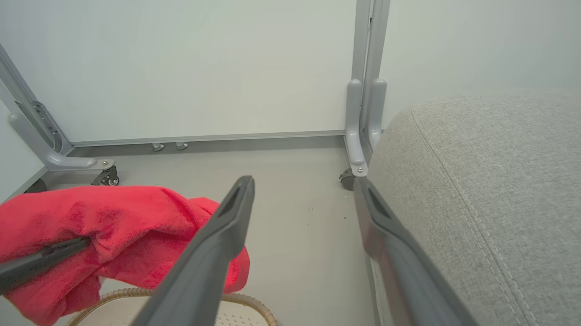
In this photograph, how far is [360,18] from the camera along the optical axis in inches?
23.03

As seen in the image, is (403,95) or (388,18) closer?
(388,18)

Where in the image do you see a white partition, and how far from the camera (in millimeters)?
[197, 56], 651 millimeters

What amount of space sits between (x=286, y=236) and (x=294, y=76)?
16.45 inches

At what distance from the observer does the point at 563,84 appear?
63.5 centimetres

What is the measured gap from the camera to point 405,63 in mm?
640

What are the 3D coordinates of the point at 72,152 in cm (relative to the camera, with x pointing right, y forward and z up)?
(-77.0, 86.8, 3.6)

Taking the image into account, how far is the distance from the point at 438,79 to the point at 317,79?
1.060 ft

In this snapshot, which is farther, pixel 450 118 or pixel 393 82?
pixel 393 82

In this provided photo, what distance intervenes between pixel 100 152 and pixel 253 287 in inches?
31.16

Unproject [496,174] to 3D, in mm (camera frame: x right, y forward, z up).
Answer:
(180, 212, -10)

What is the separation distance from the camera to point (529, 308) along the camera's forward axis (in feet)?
0.467

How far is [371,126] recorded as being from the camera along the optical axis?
73.2 centimetres

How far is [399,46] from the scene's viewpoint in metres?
0.615

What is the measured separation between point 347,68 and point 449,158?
47.9 cm

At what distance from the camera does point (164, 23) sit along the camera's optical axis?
1.983ft

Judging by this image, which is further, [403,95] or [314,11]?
[403,95]

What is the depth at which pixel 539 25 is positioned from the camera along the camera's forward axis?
559 mm
